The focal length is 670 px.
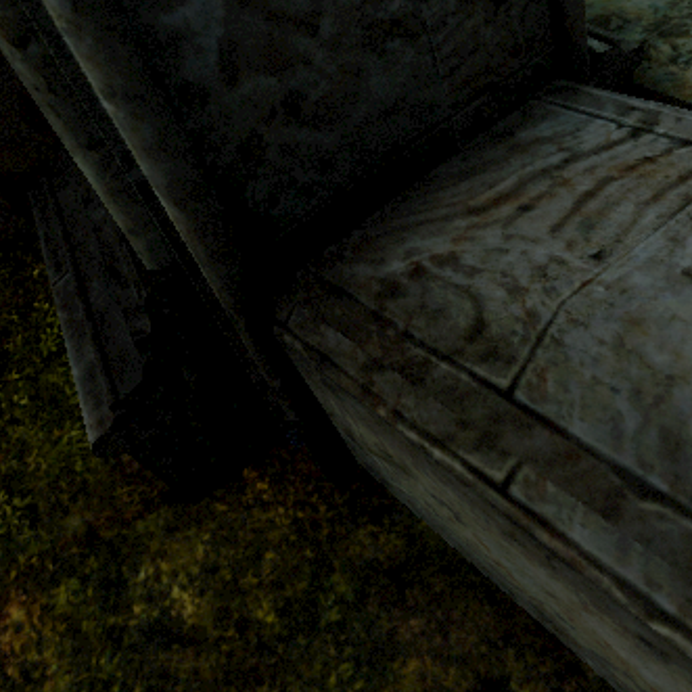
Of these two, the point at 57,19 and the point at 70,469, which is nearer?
the point at 57,19

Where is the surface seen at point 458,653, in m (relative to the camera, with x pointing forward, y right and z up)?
(1.18, 0.19, -0.49)

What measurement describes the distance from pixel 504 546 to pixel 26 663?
94cm

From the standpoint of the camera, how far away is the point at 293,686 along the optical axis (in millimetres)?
1220

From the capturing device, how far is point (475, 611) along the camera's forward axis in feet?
3.97

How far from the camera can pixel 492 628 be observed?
1.19 meters

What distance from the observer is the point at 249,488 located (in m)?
1.43

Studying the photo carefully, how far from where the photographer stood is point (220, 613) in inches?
51.8

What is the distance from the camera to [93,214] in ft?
4.57

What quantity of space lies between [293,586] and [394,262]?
2.19ft

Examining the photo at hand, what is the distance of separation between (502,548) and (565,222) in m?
0.45

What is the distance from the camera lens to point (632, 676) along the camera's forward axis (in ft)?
2.97

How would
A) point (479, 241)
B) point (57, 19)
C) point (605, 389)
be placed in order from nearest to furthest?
point (57, 19) < point (605, 389) < point (479, 241)

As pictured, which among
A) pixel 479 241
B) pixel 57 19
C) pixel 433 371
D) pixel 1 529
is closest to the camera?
pixel 57 19

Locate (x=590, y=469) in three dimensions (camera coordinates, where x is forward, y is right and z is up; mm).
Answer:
(719, 260, -125)

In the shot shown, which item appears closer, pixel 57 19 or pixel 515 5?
pixel 57 19

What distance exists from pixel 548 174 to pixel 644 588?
1.92ft

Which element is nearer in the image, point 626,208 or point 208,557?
point 626,208

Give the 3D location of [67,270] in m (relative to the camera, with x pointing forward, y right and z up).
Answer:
(1.50, -0.61, 0.18)

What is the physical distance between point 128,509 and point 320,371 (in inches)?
27.6

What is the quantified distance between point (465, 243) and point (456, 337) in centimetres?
17

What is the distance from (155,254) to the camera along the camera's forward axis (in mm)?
1073

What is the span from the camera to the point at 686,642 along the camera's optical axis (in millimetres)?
639
